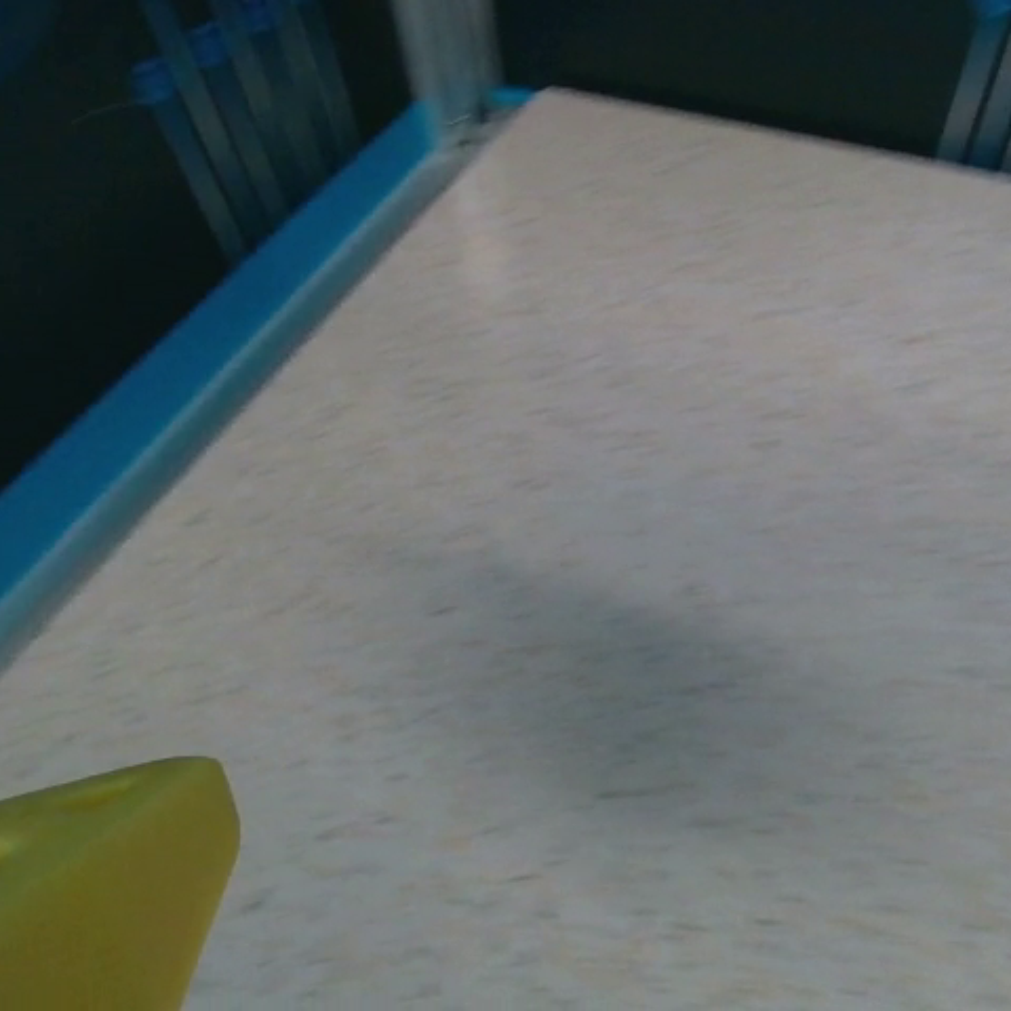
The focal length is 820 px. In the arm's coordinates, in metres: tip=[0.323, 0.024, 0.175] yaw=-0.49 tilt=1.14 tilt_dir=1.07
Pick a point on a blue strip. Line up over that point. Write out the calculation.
Blue strip: at (114, 462)
Where the gripper would land: (627, 1002)
Offset right in the picture ~ -0.221 m
Offset up in the picture ~ 0.194 m
Picture right, in the arm's axes = (cos(yaw), sin(yaw)) = (cos(-0.49), sin(-0.49)) = (0.882, -0.471)
Picture up, in the arm's axes = (-sin(yaw), cos(yaw)) = (0.471, 0.882)
Move = offset right * picture right + offset up * picture up = -0.221 * (0.882, -0.471) + 0.194 * (0.471, 0.882) = (-0.104, 0.275) m
Target = tip + move = (0.323, 0.024) + (-0.104, 0.275) = (0.219, 0.299) m
Distance to move = sqrt((-0.104)**2 + 0.275**2) = 0.294 m
Lined up to begin with (within 0.02 m)? 0.294 >= 0.02, so no
